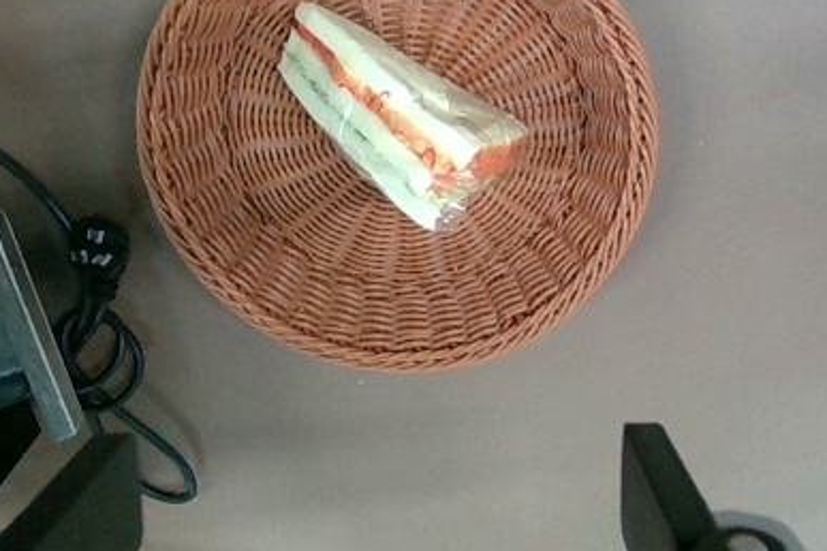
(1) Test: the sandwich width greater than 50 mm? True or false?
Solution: True
